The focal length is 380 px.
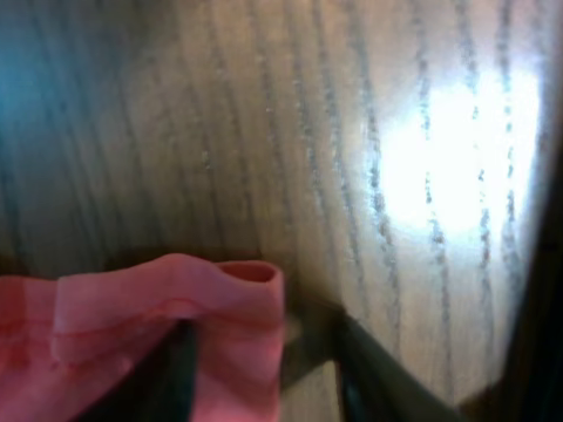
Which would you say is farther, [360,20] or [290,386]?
[290,386]

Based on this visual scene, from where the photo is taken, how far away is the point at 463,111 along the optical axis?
0.076 meters

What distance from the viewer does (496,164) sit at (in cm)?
8.0

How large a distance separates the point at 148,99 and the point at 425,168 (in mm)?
58

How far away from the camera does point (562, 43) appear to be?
7.2 cm

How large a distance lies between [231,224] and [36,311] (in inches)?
2.06

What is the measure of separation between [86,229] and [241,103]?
0.149 ft

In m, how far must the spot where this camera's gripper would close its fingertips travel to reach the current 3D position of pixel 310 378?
0.017

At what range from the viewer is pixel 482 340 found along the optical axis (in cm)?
9.7

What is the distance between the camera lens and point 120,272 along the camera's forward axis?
3.18 inches

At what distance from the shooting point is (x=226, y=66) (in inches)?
2.83

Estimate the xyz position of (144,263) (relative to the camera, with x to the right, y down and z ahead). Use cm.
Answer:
(-3.2, 1.2, 8.8)

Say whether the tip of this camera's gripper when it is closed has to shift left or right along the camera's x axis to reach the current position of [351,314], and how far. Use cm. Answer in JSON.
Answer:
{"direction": "right", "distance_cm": 2.2}

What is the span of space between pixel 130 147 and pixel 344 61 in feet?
0.150

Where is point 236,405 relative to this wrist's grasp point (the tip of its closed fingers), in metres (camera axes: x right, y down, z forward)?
(-0.007, 0.015, 0.002)

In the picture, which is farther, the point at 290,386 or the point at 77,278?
the point at 290,386

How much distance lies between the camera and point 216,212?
0.083 meters

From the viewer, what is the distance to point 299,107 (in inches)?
2.95

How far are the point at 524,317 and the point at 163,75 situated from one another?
0.099m

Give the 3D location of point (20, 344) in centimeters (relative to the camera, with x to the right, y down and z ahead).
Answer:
(-6.4, 3.3, 8.9)

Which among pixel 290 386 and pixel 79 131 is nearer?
pixel 79 131

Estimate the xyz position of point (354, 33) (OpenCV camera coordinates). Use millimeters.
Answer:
(13, -33, 70)

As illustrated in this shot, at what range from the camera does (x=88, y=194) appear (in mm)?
81
